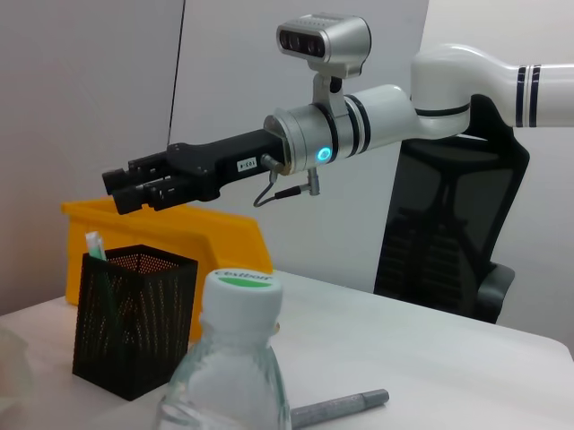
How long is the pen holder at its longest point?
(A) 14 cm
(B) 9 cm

(A) 14 cm

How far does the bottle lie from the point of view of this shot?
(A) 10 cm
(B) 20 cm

(B) 20 cm

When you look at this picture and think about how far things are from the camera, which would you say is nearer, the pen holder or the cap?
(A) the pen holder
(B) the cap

(B) the cap

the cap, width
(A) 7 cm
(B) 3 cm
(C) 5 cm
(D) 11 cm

(B) 3 cm

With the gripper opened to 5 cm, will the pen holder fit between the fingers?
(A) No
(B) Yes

(A) No

